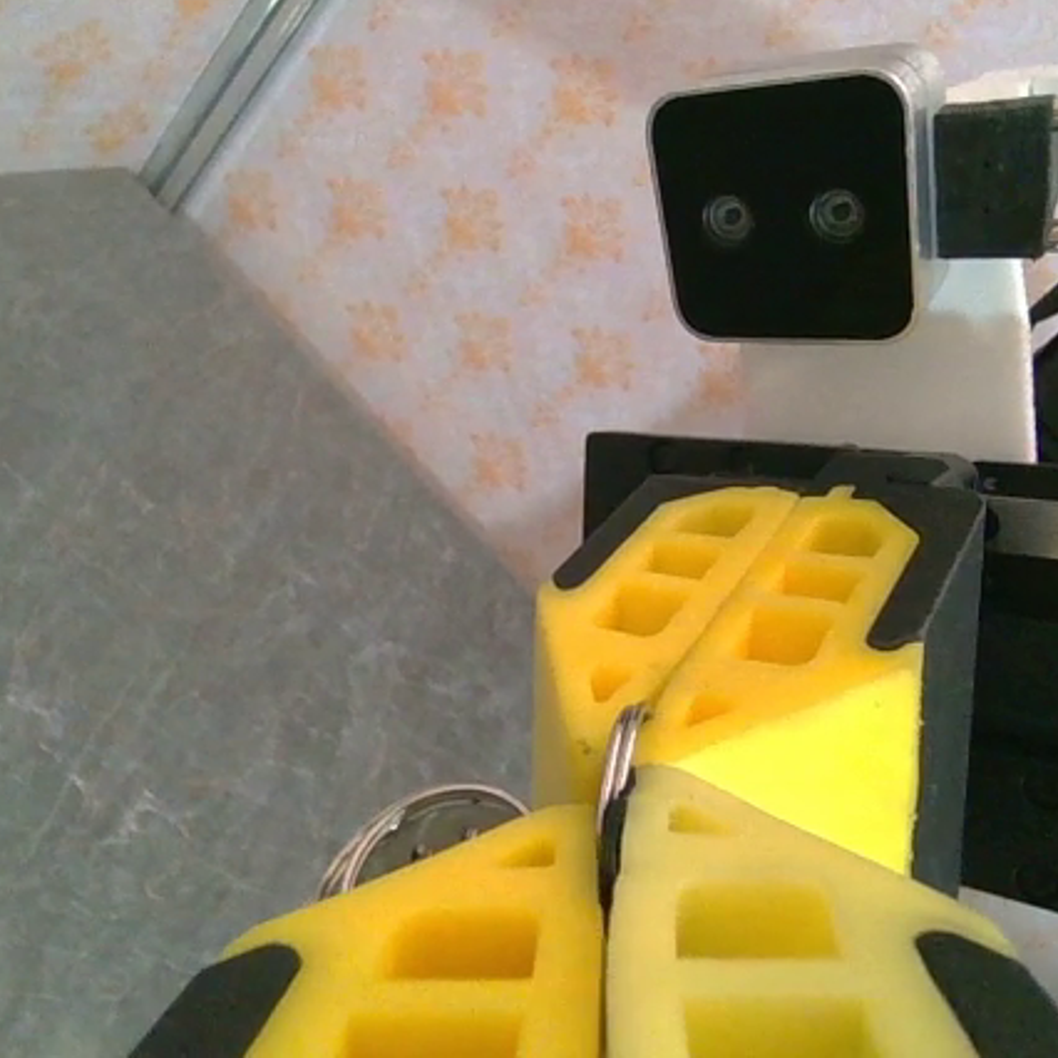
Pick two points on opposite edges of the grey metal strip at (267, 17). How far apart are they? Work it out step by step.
True span ≈ 4.1 cm
Edge pixels: (247, 3), (297, 39)
Apparent span = √((297 − 247)² + (39 − 3)²) = 62 px
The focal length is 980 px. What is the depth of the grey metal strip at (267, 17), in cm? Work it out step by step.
Distance from the camera = focal length × true span ÷ apparent span = 980 × 4.1 ÷ 62 = 64.8 cm
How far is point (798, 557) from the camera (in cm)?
12.7
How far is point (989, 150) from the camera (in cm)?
14.2
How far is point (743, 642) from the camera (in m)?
0.115
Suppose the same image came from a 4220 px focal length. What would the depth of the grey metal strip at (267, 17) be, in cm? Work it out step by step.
Distance from the camera = focal length × true span ÷ apparent span = 4220 × 4.1 ÷ 62 = 279.1 cm
